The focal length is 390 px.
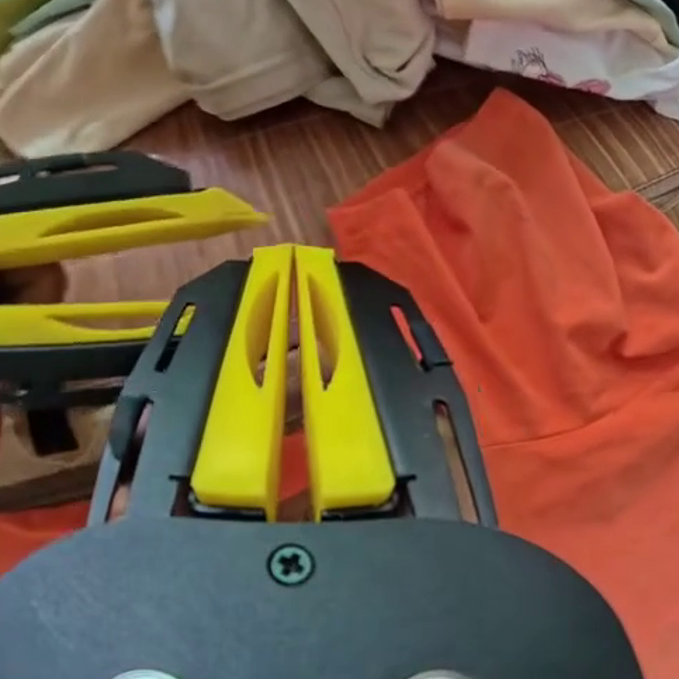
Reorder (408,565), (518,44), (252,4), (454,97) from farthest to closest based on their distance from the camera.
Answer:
(454,97) → (518,44) → (252,4) → (408,565)

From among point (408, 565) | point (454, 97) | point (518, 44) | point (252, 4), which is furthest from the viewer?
point (454, 97)

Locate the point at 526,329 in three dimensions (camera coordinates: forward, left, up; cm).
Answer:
(21.4, -10.7, 0.3)

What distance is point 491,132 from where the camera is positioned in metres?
0.25

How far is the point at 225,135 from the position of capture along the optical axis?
257 mm

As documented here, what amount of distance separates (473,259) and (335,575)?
7.91 inches

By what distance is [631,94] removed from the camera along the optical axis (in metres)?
0.24

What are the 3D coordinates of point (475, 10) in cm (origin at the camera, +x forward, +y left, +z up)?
(18.4, -9.4, 20.0)

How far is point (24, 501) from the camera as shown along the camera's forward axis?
0.18 m

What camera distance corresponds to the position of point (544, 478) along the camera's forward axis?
0.666ft

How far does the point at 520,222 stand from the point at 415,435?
0.636 ft

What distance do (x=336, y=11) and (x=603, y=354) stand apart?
26.6cm

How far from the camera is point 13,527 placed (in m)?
0.17

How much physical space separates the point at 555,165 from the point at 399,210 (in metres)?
0.12

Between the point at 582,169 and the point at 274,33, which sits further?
the point at 582,169

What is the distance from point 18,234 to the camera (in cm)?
9.6

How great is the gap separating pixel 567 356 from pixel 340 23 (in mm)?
244

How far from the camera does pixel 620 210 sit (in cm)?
21.9

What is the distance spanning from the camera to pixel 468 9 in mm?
182

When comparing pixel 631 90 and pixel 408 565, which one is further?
pixel 631 90

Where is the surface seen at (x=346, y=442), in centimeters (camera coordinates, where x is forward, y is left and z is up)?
(7.3, -0.2, -1.9)

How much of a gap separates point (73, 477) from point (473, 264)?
26.5cm

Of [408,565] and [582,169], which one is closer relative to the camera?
[408,565]
